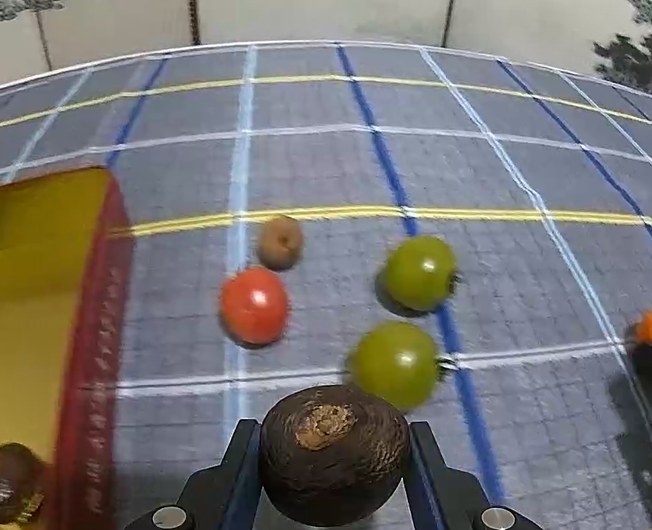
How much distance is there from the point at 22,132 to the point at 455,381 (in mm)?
447

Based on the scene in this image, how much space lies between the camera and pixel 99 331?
0.172 m

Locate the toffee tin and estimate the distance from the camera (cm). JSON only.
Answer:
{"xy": [97, 348], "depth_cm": 16.8}

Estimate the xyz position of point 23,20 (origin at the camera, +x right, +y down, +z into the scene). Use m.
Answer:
(-0.750, -0.643, 0.812)

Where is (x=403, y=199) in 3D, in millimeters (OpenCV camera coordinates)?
(50, -43, 287)

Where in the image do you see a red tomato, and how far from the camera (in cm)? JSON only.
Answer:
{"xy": [255, 305], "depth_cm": 19.1}

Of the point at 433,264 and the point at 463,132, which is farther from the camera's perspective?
the point at 463,132

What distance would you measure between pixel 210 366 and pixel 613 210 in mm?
314

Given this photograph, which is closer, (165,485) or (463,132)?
(165,485)

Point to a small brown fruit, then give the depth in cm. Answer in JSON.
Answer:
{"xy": [280, 242], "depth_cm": 22.9}

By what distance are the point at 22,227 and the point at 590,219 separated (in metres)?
0.390

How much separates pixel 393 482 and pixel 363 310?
0.414ft

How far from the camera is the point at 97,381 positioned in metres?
0.161

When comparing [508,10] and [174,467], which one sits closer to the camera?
[174,467]

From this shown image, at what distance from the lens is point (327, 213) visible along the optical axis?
272mm

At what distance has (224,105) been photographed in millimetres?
377

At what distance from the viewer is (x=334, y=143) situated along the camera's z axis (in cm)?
33.2

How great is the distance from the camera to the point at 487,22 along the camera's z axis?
773 millimetres

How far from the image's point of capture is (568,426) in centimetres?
17.9

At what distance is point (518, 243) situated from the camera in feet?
0.869
